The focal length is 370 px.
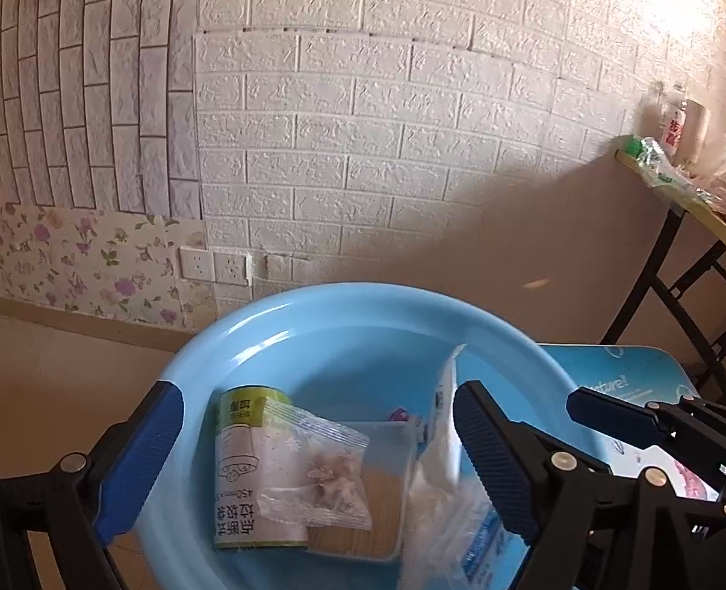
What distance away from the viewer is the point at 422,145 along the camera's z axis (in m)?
0.653

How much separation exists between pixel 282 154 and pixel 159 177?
0.275 m

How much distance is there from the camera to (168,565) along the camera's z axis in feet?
0.322

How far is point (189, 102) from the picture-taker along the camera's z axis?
57.6 centimetres

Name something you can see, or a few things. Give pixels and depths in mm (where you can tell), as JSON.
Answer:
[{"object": "blue basin", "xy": [222, 350], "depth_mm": 206}, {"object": "clear toothpick box", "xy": [378, 494]}]

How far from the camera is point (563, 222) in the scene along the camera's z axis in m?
0.747

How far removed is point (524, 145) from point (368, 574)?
73.1cm

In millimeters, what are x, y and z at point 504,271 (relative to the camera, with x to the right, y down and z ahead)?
(333, -53, 825)

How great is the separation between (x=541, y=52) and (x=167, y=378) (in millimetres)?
759

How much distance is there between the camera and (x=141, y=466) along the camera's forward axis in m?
0.074

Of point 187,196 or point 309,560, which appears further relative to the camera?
point 187,196

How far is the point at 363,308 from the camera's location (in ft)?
0.864

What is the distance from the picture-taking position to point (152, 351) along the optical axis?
0.970 meters

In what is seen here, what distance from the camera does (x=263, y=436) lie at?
0.585ft

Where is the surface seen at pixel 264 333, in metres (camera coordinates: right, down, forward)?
(-0.063, 0.025, 0.231)

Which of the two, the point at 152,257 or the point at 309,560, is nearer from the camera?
the point at 309,560

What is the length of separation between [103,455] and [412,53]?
682mm

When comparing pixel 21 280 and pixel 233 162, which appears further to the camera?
pixel 21 280
